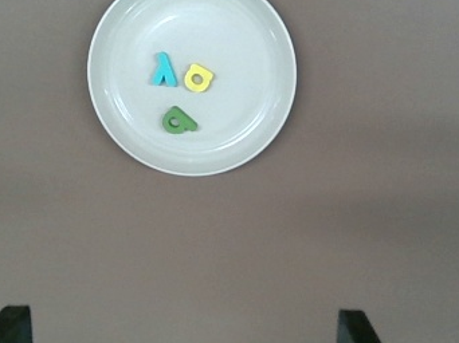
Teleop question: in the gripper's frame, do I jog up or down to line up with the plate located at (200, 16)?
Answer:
Up.
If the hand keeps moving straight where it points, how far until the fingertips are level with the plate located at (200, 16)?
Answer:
35.3 cm.
